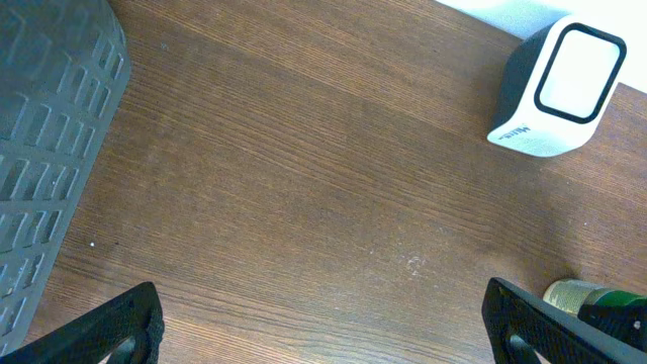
- greater camera distance (point (541, 170), point (543, 37)): Point (541, 170).
- dist point (546, 46) to point (356, 202): 24 cm.
- lens-to-point (388, 66) distance: 38 cm.
- point (546, 46) camera distance: 31 cm.
- measured depth of point (615, 16): 34 cm.
- camera range to point (356, 202): 36 cm.
- 3D distance between point (541, 170) and point (615, 16): 17 cm.
